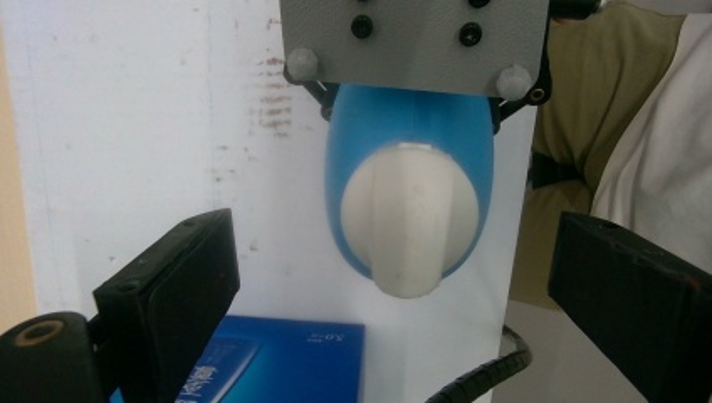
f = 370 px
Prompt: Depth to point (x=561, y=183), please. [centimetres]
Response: 49.9

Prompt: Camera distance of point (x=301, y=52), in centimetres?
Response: 8.6

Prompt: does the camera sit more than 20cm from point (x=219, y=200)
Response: yes

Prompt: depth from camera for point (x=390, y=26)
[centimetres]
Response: 8.3

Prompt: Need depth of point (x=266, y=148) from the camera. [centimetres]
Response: 34.9

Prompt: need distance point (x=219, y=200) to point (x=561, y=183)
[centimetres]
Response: 44.2

